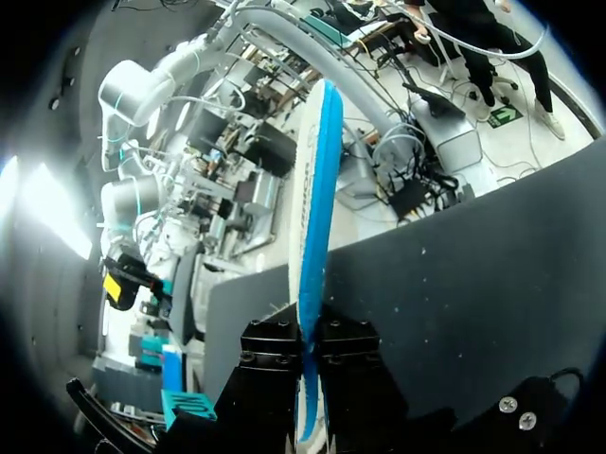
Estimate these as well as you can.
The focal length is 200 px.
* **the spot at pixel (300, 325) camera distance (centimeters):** 8
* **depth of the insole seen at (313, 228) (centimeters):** 7
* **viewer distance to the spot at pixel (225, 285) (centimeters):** 54
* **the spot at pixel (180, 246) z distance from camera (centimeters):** 364
